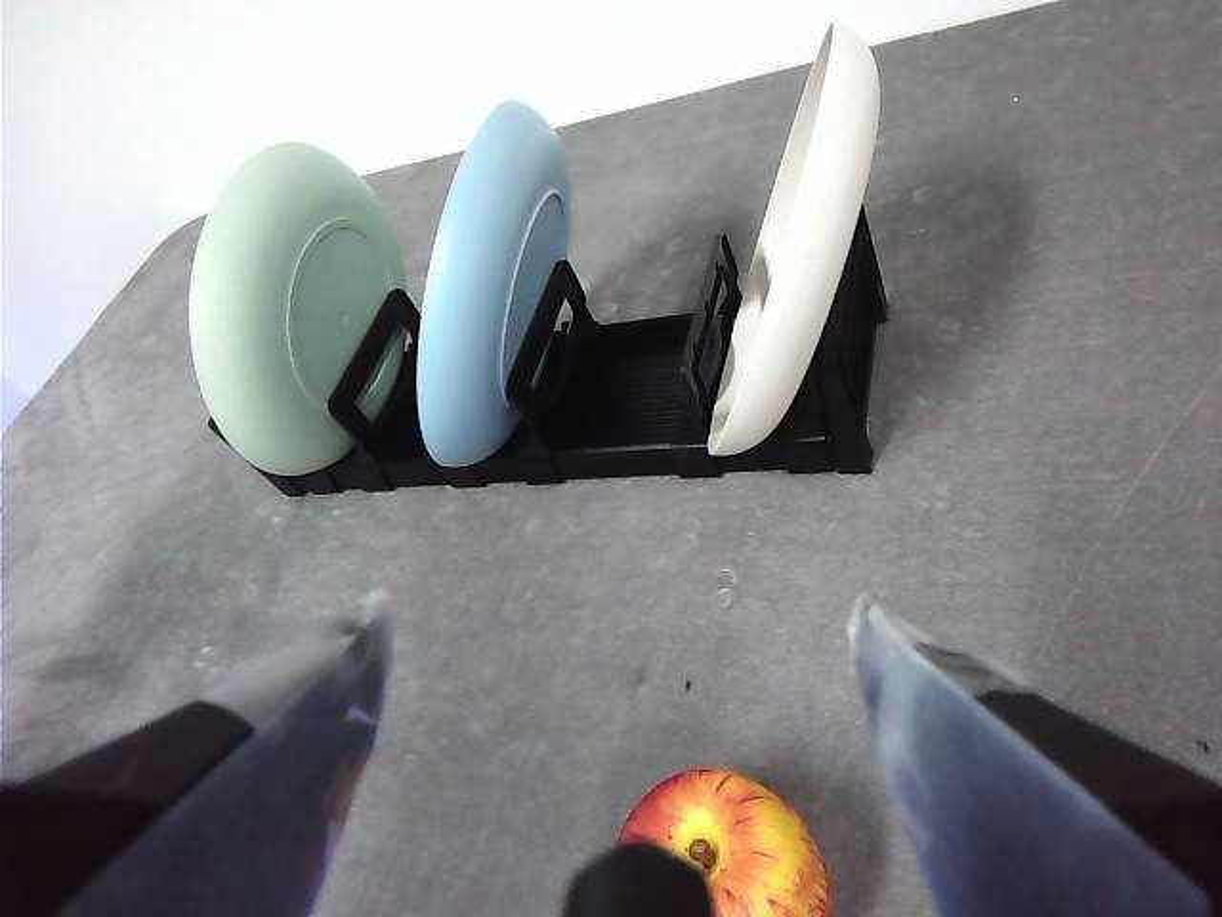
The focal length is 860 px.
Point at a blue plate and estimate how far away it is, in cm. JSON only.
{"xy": [503, 230], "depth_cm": 39.8}
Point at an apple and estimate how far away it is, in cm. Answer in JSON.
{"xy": [718, 820], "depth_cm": 29.0}
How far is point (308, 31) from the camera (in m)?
0.80
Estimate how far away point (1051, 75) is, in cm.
56.6
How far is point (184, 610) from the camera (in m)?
0.57
